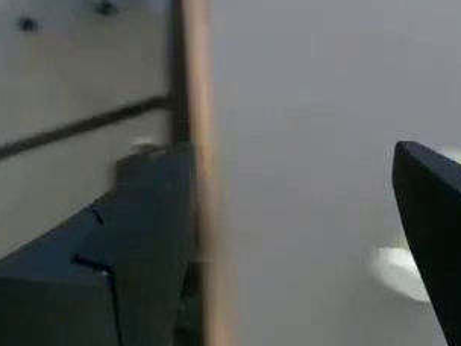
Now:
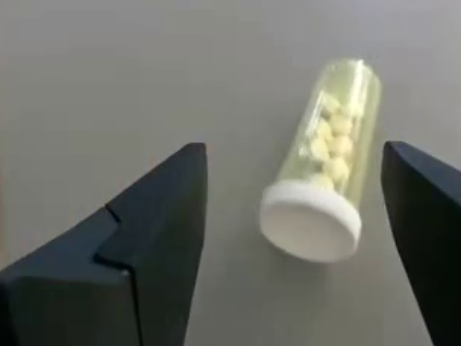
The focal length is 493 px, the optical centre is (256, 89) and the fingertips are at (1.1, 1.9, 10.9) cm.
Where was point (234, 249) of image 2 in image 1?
[358, 293]
